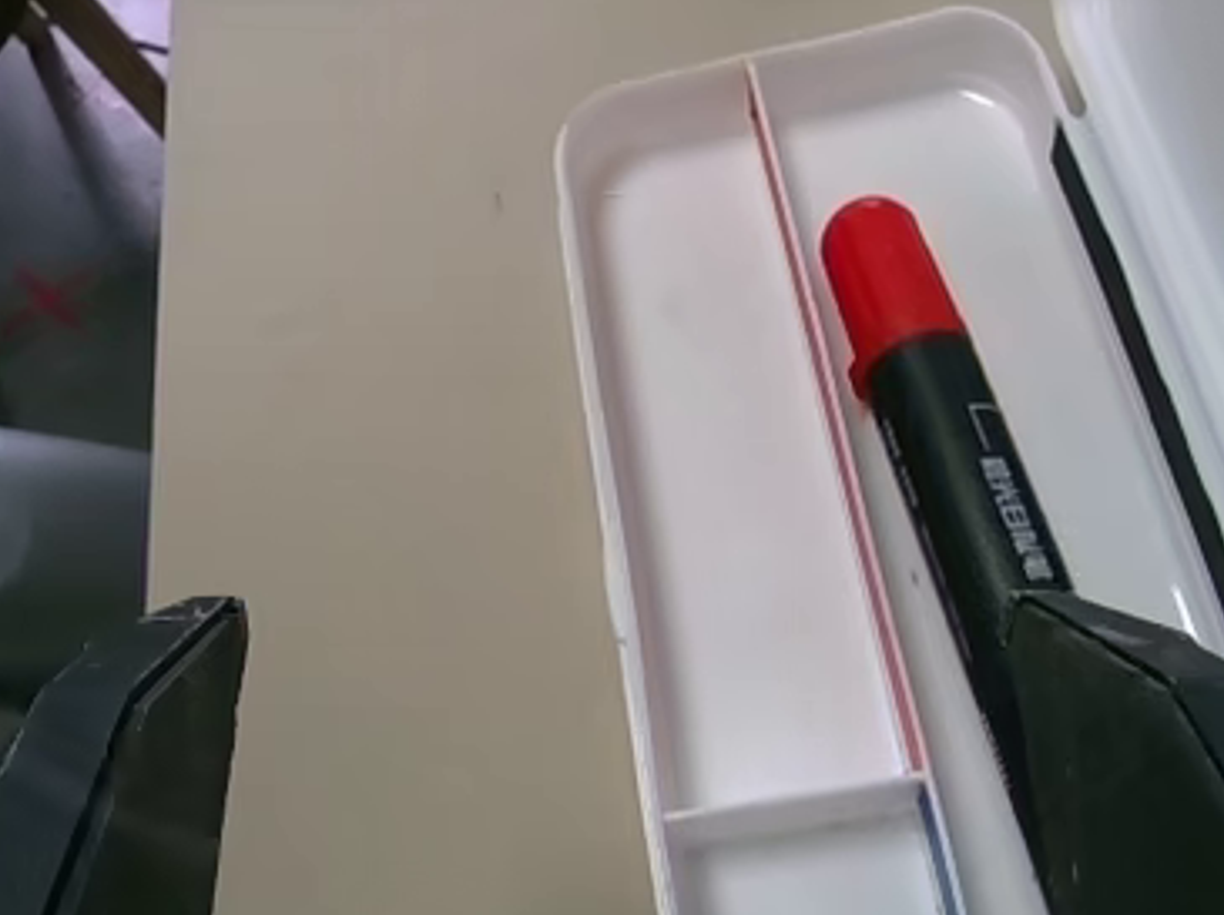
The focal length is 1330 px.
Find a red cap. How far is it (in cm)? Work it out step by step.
Position in the image: (883, 269)
Endpoints: (840, 306), (934, 263)
Span in the image = √((934 - 840)² + (306 - 263)²) = 103 px
Physical span ≈ 1.6 cm
Distance from the camera = focal length × physical span / span in the image = 1330 × 1.6 / 103 = 20.7 cm
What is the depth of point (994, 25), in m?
0.235
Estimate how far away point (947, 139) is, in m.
0.230
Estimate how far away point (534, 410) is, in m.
0.229
